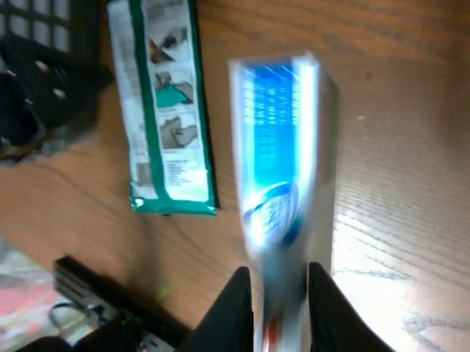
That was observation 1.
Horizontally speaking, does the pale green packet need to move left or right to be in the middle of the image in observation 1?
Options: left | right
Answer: right
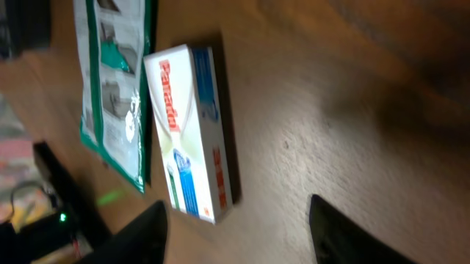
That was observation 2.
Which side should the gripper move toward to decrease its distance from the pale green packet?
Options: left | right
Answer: left
